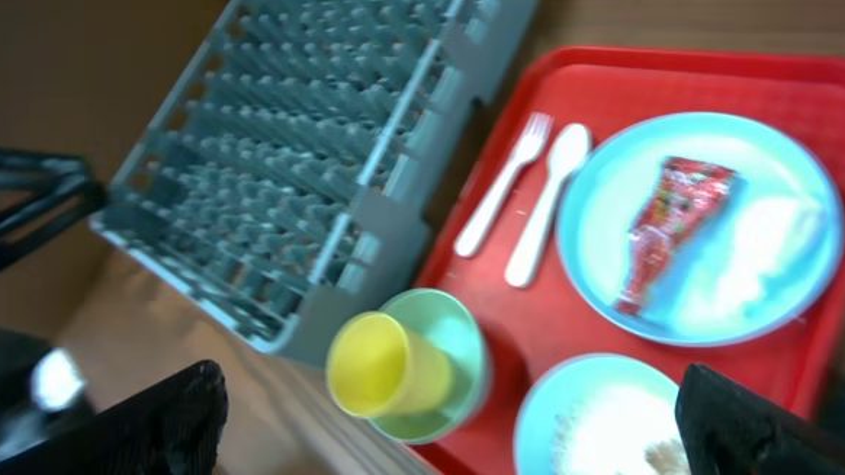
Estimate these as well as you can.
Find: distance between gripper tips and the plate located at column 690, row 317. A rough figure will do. About 0.29 metres
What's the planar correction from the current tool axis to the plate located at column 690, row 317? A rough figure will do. Right 0.17 metres / down 0.13 metres
